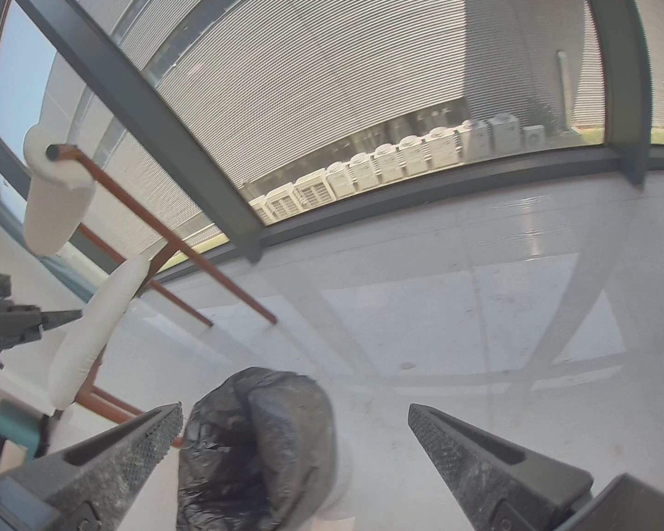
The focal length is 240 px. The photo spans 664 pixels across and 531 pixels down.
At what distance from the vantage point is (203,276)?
3.887 ft

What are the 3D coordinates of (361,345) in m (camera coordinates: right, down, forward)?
(0.071, 0.183, 0.538)

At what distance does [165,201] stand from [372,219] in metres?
0.999

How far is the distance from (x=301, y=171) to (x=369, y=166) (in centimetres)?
24.2

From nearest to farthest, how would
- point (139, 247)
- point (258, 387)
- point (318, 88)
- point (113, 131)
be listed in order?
point (258, 387)
point (318, 88)
point (113, 131)
point (139, 247)

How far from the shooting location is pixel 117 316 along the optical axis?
309 mm

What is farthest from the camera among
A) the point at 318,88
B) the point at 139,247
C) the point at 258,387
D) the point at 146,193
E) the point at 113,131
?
the point at 139,247

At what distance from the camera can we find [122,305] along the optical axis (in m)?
0.322

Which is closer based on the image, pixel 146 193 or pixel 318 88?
pixel 318 88

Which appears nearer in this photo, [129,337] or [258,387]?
[258,387]

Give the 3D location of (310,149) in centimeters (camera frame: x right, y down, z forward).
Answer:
(-6.6, -39.5, 77.4)

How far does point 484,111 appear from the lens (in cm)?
58.5

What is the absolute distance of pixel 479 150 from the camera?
668mm

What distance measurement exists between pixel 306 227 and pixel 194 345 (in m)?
0.654

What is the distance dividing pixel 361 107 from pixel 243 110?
375 millimetres

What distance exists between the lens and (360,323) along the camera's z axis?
57.7 centimetres

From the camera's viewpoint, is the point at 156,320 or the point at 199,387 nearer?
the point at 199,387

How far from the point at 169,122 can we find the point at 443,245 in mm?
978

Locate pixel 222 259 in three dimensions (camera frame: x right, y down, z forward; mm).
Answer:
(-571, -41, 1166)

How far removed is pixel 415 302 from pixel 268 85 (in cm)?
74.2

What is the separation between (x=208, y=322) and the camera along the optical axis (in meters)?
0.830

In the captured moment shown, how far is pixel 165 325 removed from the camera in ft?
3.384

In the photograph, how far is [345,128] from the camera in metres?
0.707
